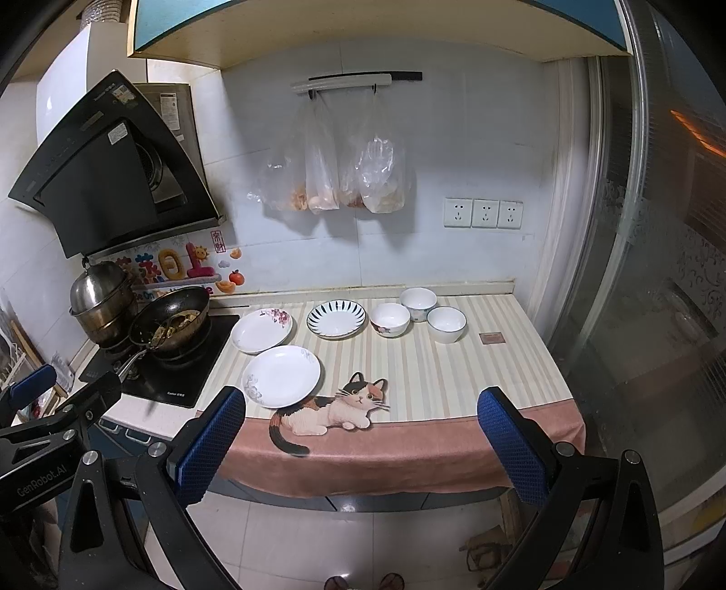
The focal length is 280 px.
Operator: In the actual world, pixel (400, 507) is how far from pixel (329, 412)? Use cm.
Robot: 64.6 cm
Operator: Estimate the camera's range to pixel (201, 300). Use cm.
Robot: 80.7 cm
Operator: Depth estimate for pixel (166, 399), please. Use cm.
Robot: 62.9 cm
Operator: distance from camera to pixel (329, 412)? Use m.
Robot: 0.605 m
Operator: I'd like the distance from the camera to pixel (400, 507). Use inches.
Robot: 34.9 in
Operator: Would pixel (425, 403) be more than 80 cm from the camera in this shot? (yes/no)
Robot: no
